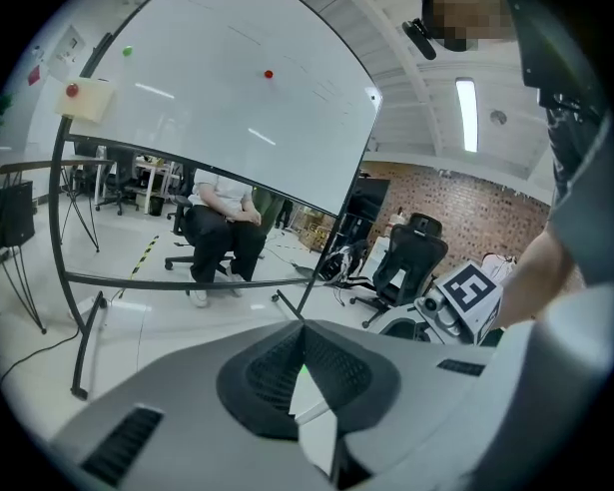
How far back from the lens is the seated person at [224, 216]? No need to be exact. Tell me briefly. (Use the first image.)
Its depth is about 3 ft.
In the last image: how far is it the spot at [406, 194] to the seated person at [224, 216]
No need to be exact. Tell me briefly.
The distance is about 12 ft.
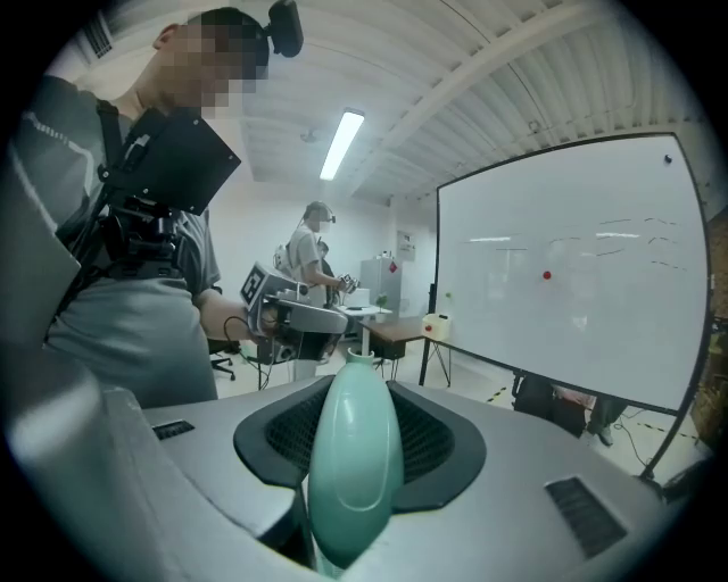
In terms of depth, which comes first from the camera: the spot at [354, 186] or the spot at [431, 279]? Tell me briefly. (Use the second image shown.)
The spot at [354, 186] is nearer the lens.
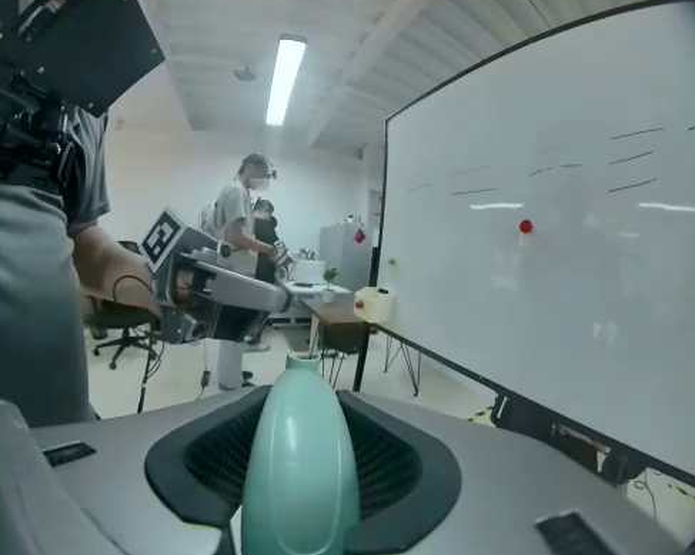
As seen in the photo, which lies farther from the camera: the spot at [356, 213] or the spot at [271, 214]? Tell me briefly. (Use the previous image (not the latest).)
I'd go with the spot at [356, 213].
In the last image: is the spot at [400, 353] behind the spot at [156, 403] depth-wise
yes
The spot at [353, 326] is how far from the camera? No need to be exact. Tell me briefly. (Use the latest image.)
The camera is 5 ft from the spot at [353, 326].
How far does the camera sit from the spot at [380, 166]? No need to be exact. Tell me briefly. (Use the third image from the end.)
Somewhere near 12 ft.
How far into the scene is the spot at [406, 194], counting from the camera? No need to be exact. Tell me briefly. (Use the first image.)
Looks like 10 ft.
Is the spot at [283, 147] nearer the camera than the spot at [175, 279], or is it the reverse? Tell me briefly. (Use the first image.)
The spot at [283, 147], I think.
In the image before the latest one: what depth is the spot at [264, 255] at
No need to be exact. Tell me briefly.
That's 10 ft.
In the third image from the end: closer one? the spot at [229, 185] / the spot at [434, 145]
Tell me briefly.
The spot at [229, 185], it seems.
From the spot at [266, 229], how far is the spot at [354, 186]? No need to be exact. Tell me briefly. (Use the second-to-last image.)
The distance is about 6 ft.
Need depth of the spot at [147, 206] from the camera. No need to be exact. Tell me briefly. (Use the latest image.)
Close to 8 ft.
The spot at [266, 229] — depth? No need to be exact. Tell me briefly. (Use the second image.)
Its depth is about 10 ft.
